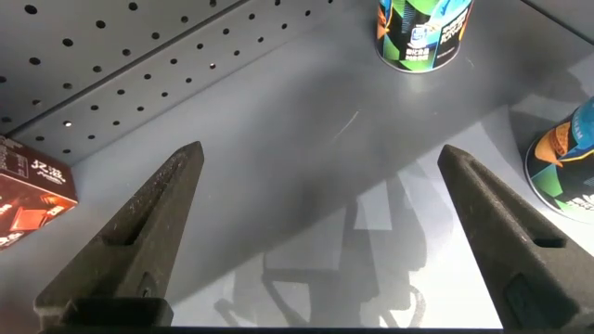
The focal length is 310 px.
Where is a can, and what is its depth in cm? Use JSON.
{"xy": [421, 24], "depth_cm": 20.2}
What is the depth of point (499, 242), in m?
0.091
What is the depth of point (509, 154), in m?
0.195
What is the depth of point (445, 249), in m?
0.176
